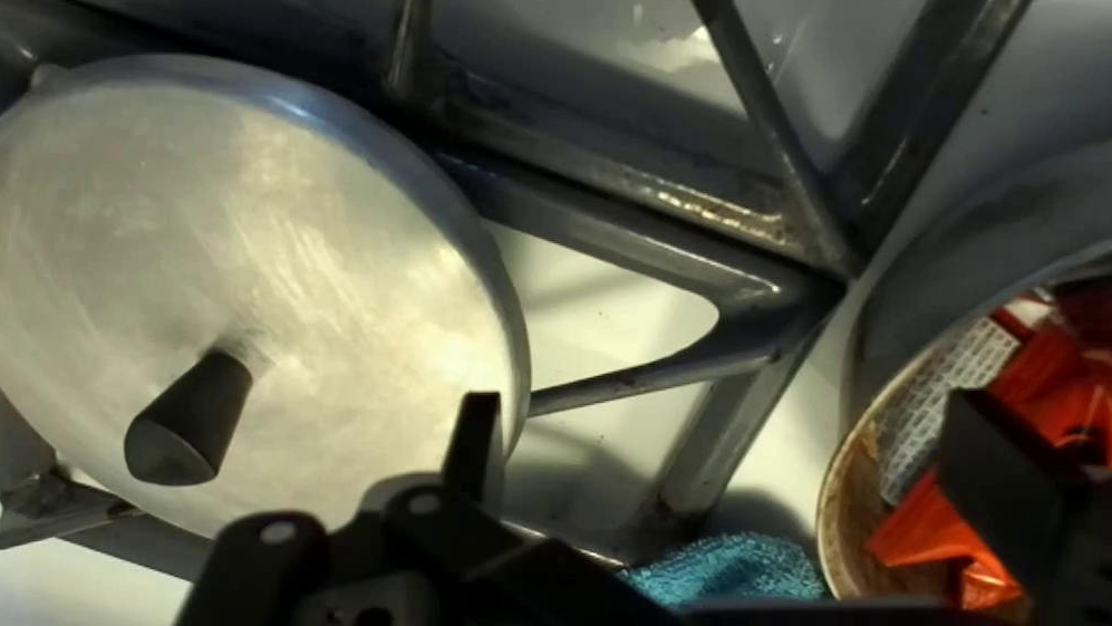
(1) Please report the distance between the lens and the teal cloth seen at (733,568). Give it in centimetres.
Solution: 26.1cm
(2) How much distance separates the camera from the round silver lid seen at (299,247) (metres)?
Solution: 0.195m
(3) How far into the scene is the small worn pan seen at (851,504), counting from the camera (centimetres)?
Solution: 20.0cm
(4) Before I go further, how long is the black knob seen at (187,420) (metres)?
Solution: 0.036m
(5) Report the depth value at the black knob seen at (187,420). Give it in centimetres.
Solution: 19.1cm
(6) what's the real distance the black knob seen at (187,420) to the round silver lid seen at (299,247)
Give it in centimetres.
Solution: 4.8cm
